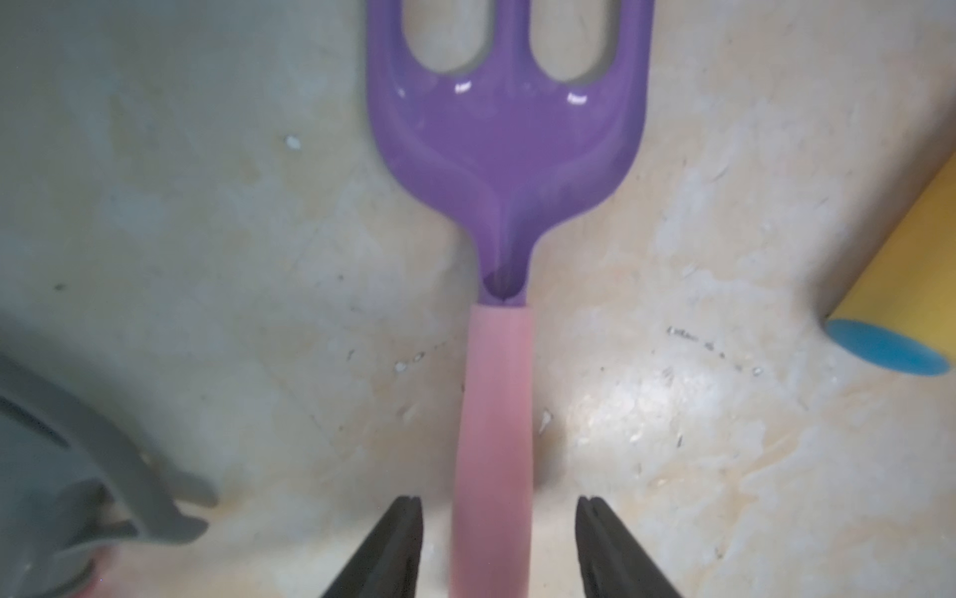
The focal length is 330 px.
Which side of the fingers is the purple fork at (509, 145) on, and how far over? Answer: Right by 0.6 centimeters.
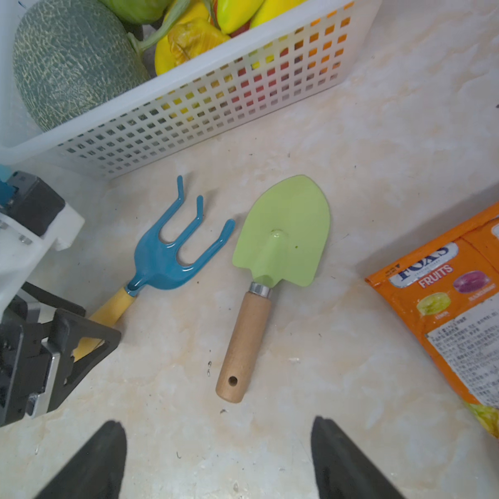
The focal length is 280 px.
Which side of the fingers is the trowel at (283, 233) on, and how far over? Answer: Right by 5.2 centimeters.
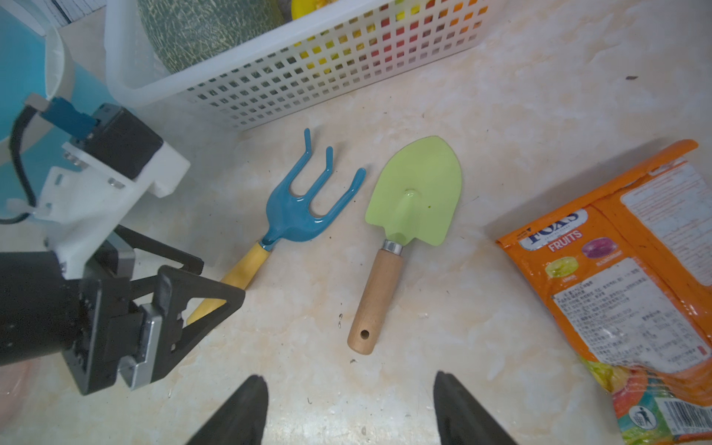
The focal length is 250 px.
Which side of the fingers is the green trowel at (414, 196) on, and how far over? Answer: Right by 5.3 centimeters.
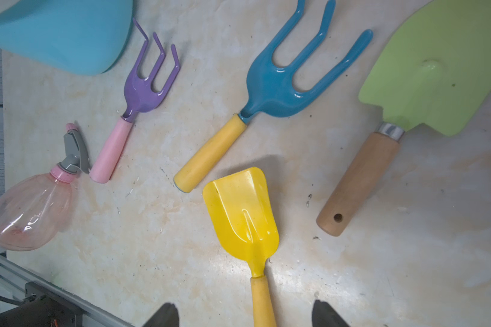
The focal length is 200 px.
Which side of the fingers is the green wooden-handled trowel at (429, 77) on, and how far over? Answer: Right by 12.6 centimeters.
